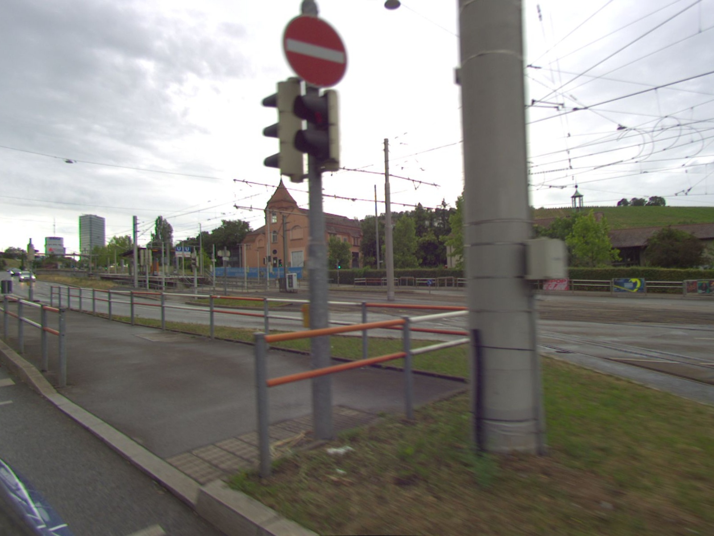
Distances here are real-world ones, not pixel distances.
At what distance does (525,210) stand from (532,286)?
0.54 m

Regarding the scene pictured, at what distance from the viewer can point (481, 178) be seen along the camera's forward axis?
328 centimetres

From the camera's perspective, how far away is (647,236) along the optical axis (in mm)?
55014

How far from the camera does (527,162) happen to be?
3.26 metres

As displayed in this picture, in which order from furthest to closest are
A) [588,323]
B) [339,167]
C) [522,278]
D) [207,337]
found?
[588,323] > [207,337] > [339,167] > [522,278]

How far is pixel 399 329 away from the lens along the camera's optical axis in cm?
1244

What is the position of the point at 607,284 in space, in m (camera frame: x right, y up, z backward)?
(18.98, -1.22, -32.96)

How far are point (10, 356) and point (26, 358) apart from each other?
0.99 feet

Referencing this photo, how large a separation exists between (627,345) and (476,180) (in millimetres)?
7333

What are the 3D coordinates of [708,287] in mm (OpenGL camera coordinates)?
(21913, -1196, -26838)

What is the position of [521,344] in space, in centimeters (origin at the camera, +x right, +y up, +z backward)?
(350, -158, -931)

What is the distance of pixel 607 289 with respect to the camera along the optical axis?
33.0 m

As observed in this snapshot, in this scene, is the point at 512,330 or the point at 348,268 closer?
the point at 512,330

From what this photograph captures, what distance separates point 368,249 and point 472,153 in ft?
223

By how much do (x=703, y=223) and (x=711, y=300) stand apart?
37.5 meters

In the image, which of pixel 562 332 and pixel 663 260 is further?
pixel 663 260

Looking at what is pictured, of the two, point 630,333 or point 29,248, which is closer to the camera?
point 630,333

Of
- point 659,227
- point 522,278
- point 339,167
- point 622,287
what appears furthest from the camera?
point 659,227

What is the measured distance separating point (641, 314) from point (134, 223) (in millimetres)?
43570

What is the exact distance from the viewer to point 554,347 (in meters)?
8.91

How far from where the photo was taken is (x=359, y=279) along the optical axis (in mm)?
55033

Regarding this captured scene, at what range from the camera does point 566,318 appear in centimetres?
1473

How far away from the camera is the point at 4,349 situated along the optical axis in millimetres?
8737
